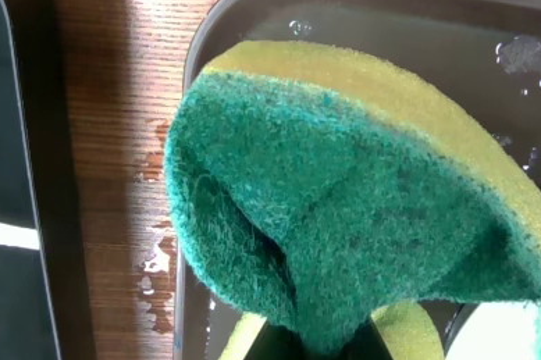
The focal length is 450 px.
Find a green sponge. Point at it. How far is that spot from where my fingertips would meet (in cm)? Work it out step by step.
Where the fingertips would meet: at (317, 319), depth ≈ 9.5 cm
Green sponge: at (356, 205), depth ≈ 7.3 cm
Forward = object depth - fingertip depth = 7.3 - 9.5 = -2.2 cm
Right of the fingertips ≈ 0.6 cm
Down from the fingertips ≈ -2.6 cm
Straight-line distance = √(forward² + right² + down²) = √((-2.2)² + 0.6² + (-2.6)²) = 3.5 cm
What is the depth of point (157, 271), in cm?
20.6
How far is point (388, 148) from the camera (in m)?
0.068
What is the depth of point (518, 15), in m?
0.168
